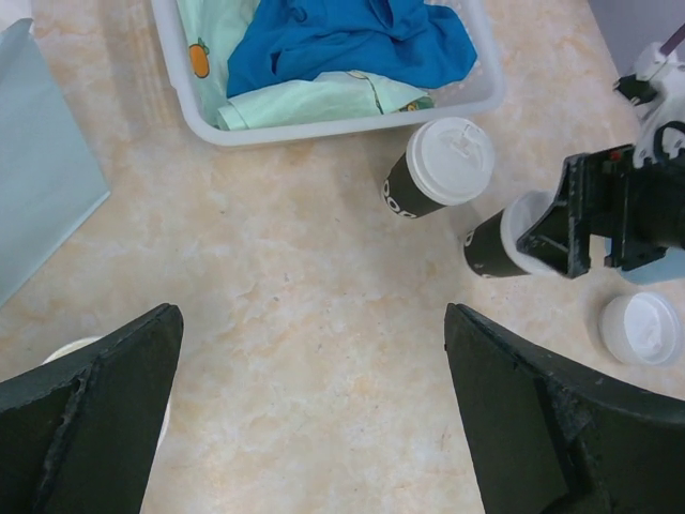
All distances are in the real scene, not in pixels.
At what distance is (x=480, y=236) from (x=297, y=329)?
23.0 centimetres

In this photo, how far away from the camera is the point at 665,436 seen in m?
0.06

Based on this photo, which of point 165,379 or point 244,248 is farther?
point 244,248

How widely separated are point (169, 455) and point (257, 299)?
17.2 centimetres

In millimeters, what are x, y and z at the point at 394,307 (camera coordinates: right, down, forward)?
(58, 58, 534)

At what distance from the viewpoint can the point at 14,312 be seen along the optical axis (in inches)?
16.06

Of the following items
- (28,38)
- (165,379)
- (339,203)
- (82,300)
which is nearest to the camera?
(165,379)

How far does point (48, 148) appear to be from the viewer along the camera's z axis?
1.017 ft

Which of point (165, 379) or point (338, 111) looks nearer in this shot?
point (165, 379)

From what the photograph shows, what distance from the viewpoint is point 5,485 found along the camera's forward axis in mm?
62

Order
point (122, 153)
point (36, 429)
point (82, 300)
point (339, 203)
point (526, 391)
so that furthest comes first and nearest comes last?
point (339, 203)
point (122, 153)
point (82, 300)
point (526, 391)
point (36, 429)

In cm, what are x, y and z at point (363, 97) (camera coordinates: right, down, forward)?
(2.0, -15.5, 45.3)

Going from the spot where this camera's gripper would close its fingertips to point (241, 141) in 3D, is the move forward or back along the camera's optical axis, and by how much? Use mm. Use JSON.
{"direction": "forward", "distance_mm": 258}

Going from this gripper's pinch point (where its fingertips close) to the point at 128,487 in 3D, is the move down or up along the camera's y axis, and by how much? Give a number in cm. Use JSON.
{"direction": "down", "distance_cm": 3.5}

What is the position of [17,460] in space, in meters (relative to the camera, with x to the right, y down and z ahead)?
(-0.048, 0.030, 0.064)

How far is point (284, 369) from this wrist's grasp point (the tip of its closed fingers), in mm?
348

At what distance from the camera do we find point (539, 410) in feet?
0.29

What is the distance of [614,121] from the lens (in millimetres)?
717

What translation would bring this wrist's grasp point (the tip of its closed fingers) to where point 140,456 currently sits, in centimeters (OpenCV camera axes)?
(-4.0, 3.1, -3.7)

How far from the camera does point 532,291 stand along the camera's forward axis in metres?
0.60

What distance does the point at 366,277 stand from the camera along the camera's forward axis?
1.741ft

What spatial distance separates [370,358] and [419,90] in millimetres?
289

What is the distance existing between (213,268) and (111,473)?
39.3cm

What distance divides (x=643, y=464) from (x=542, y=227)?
1.286 ft

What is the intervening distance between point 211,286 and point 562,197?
1.100 ft

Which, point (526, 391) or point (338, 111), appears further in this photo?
point (338, 111)

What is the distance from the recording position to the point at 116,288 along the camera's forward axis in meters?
0.44
